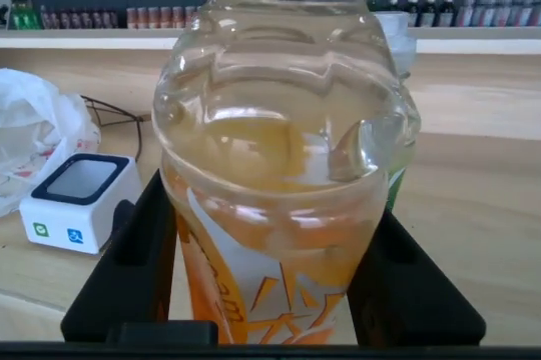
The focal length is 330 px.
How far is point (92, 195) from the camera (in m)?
0.368
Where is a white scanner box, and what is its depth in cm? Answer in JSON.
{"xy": [67, 208], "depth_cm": 35.2}
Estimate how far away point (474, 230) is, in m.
0.382
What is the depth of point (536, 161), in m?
0.484
